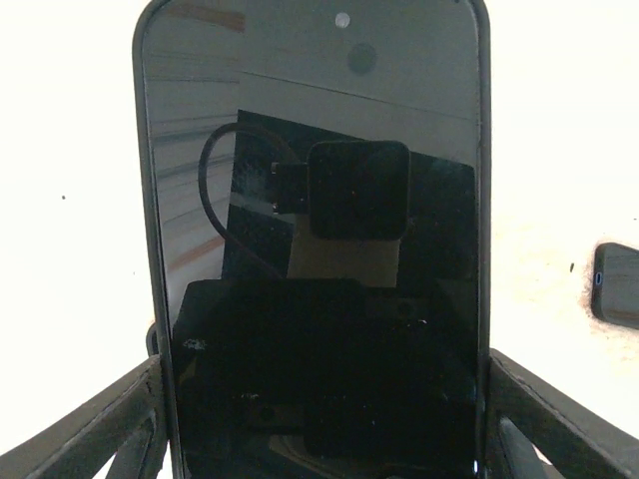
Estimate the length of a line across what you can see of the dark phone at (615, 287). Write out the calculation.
Physical size ≈ 7.5 cm
Edges: (615, 242), (615, 324)
Apparent size = 324 - 242 = 82 px
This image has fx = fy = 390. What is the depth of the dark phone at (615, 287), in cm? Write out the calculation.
Depth = focal length * physical size / apparent size = 390 * 7.5 / 82 = 35.7 cm
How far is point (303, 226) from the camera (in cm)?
8.1
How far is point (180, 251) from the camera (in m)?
0.083
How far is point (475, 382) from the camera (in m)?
0.082
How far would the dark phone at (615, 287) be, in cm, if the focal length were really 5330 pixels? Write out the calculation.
Depth = focal length * physical size / apparent size = 5330 * 7.5 / 82 = 487.5 cm
